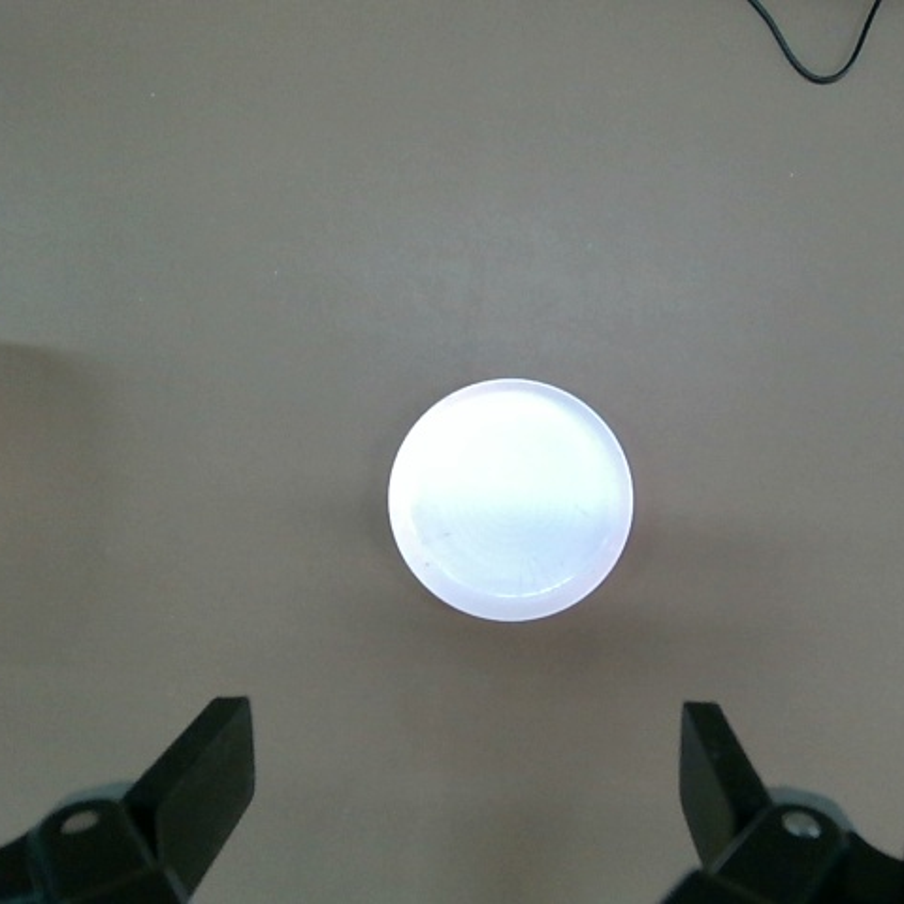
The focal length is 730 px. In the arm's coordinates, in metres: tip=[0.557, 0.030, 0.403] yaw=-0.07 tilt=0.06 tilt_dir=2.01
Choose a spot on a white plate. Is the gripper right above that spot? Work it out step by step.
White plate: at (511, 500)
Spot straight below the gripper: (519, 499)
Error right in the image ≈ -0.007 m
Error up in the image ≈ 0.000 m
Image right, in the arm's axes = (cos(yaw), sin(yaw)) = (cos(-0.07), sin(-0.07)) = (0.998, -0.070)
Image up, in the arm's axes = (-sin(yaw), cos(yaw)) = (0.070, 0.998)
Move = error right × image right + error up × image up = -0.007 × (0.998, -0.070) + 0.000 × (0.070, 0.998) = (-0.007, 0.000) m
Goal = tip + move = (0.557, 0.030) + (-0.007, 0.000) = (0.550, 0.030) m
Distance to move = √((-0.007)² + 0.000²) = 0.007 m
Lined up (within 0.02 m)? 0.007 < 0.02, so yes
